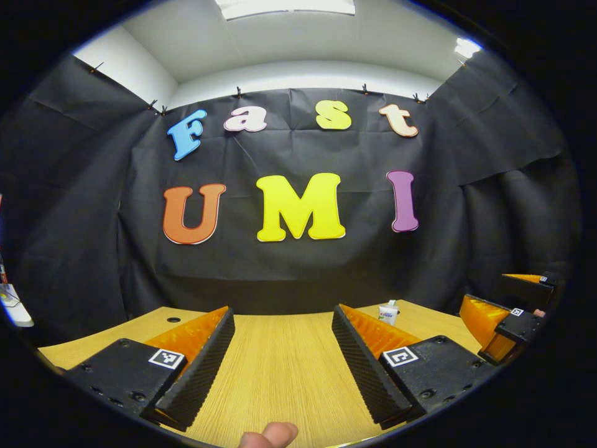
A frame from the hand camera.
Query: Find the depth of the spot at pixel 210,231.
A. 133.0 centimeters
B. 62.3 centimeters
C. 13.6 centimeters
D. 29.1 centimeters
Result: B
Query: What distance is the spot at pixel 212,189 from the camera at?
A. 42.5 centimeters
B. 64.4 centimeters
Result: B
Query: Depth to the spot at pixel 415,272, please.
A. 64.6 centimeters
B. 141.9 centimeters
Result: A
